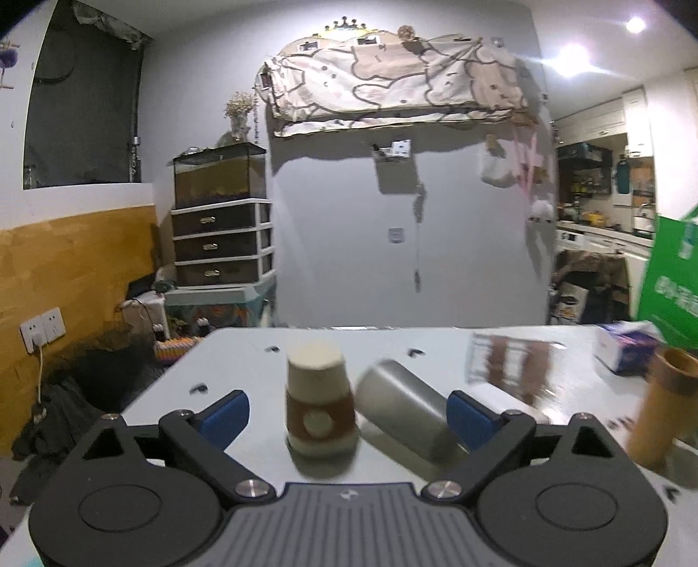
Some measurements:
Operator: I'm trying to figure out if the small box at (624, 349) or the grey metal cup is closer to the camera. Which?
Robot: Looks like the grey metal cup.
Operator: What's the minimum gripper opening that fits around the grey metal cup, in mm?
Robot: Around 66 millimeters across.
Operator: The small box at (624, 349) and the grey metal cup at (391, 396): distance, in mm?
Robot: I'd say 414 millimeters.
